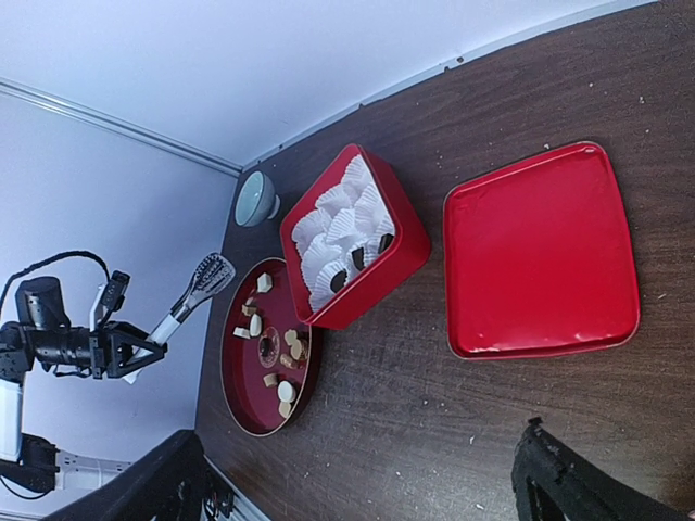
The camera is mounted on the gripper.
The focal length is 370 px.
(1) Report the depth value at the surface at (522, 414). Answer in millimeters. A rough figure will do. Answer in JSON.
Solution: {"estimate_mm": 281}
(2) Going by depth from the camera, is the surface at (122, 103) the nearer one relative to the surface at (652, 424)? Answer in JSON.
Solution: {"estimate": false}
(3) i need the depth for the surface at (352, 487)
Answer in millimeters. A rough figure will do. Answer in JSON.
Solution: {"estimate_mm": 395}
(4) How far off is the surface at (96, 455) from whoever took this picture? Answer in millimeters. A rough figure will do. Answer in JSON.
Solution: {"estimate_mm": 649}
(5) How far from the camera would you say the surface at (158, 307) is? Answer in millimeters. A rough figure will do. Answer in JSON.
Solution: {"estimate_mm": 803}
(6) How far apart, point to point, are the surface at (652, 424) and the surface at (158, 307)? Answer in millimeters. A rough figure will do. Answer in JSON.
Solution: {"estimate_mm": 927}
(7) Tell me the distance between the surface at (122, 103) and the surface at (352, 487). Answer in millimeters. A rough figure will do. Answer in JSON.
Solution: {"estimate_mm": 884}
